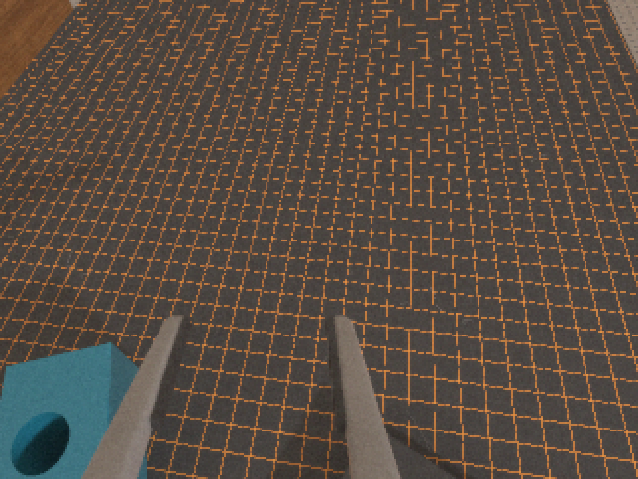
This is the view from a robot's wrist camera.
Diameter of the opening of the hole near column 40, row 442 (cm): 2.4
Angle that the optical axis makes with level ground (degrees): 57
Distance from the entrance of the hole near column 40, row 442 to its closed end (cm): 3.9
